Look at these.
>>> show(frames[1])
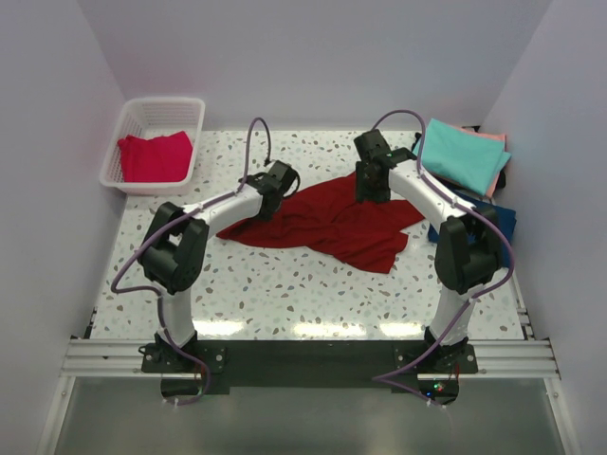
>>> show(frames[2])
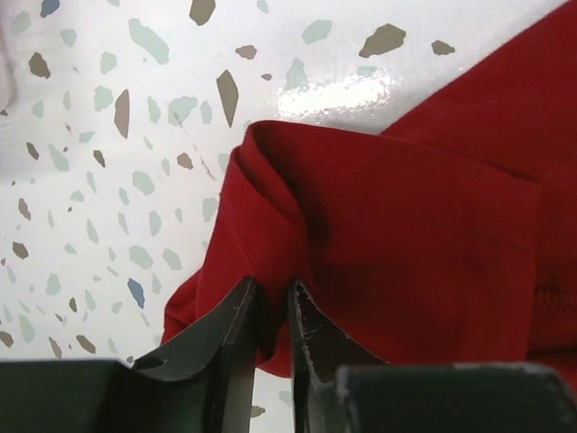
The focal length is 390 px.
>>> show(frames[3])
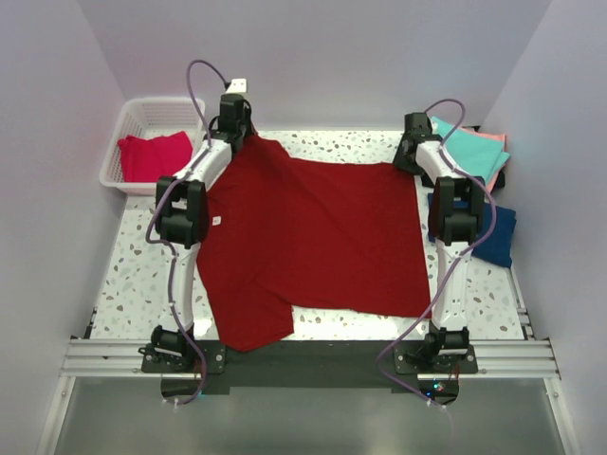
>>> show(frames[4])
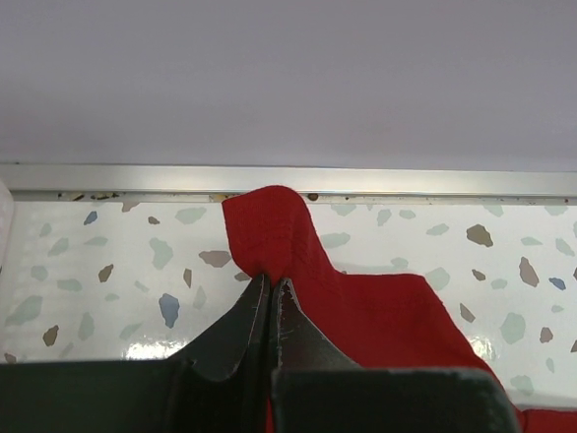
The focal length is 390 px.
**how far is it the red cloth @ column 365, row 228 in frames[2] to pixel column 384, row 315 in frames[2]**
4.0 centimeters.

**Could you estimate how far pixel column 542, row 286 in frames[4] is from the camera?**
25.9 centimeters.

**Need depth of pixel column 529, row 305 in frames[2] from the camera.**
14.3 centimeters.

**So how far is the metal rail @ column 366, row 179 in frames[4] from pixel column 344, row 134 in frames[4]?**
5.1 centimeters.

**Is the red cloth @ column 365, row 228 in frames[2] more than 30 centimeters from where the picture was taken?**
No.

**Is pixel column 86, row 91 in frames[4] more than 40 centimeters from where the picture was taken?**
No.

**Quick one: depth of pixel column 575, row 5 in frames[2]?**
12.3 centimeters.

